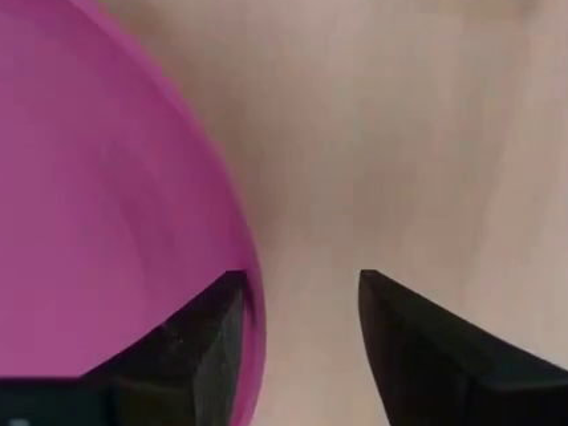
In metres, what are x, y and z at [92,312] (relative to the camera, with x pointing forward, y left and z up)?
(0.127, 0.058, -0.030)

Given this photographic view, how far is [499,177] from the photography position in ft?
0.39

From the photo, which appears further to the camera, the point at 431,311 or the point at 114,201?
the point at 114,201

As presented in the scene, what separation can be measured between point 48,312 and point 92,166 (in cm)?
4.8

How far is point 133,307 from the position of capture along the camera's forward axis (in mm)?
128

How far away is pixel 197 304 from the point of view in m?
0.09

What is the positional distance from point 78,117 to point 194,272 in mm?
52

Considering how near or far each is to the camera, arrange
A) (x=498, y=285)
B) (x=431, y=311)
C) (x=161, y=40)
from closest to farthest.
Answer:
(x=431, y=311)
(x=161, y=40)
(x=498, y=285)

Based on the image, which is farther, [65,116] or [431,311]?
[65,116]

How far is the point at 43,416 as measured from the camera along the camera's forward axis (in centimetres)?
3.4

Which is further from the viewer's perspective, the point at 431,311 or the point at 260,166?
the point at 260,166

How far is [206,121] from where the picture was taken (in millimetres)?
110

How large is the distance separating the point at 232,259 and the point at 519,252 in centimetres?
8.3

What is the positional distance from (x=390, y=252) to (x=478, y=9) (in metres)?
0.07

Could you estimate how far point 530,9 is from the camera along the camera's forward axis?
0.11m

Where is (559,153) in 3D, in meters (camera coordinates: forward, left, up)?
(0.119, -0.074, 0.016)

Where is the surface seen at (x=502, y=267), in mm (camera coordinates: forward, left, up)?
(128, -64, -16)

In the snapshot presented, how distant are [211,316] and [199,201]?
0.149 feet

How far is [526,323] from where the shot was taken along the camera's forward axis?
0.14m

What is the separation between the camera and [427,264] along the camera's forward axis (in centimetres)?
12.6

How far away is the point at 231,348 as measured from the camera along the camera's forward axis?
0.284 feet

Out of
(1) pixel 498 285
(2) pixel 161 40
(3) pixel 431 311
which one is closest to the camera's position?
(3) pixel 431 311

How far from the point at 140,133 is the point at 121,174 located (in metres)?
0.01
